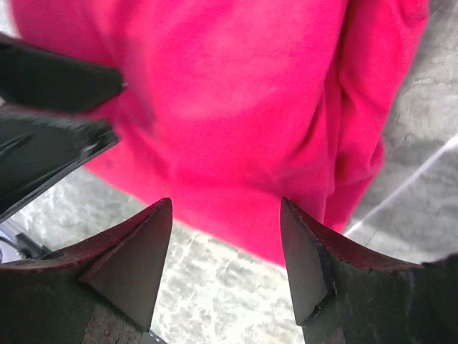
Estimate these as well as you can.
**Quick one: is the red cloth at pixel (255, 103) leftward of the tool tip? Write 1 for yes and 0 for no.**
0

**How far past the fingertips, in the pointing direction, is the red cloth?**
0.5 inches from the fingertips.

